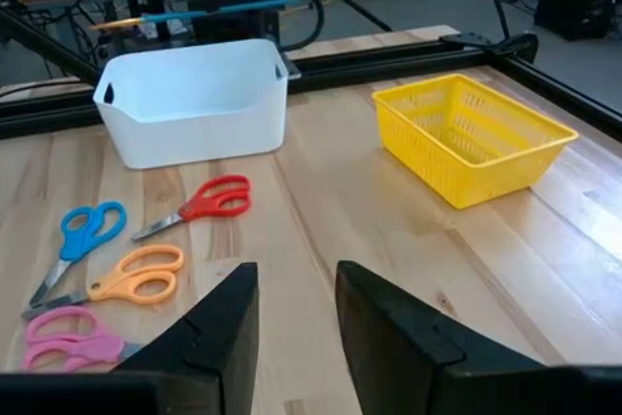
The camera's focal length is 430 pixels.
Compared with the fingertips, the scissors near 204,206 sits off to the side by 6.7 cm left.
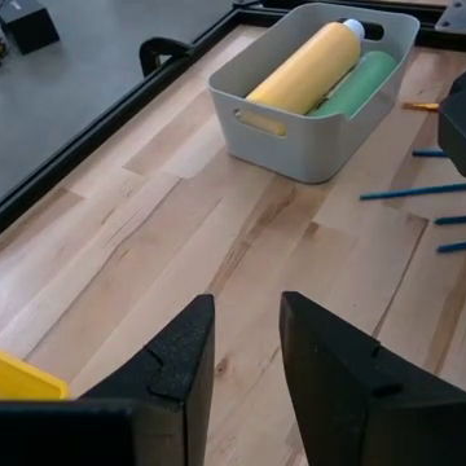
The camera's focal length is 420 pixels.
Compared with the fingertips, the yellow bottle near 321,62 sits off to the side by 9.6 cm right.
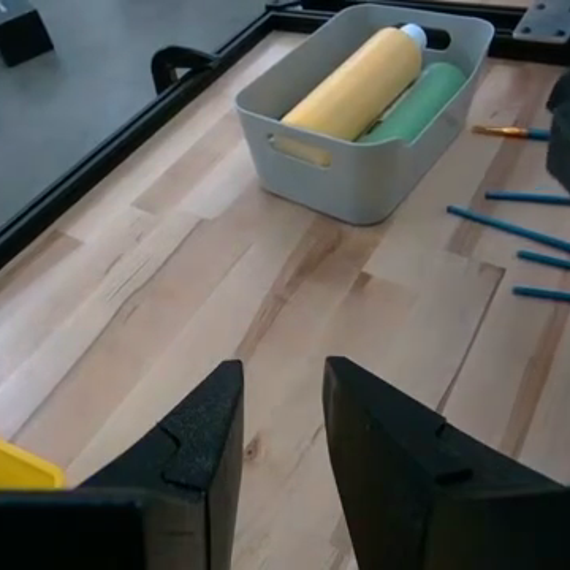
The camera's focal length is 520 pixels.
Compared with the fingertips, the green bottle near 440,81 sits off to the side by 15.7 cm right.
